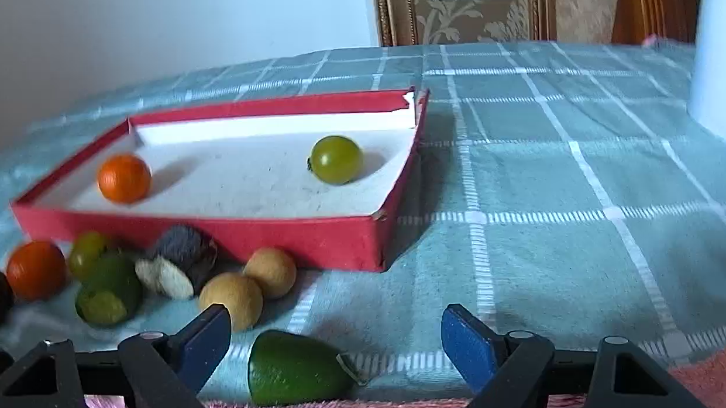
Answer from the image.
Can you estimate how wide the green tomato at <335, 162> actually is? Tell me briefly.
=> Roughly 35 millimeters.
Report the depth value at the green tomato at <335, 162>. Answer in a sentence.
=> The depth is 286 millimeters.
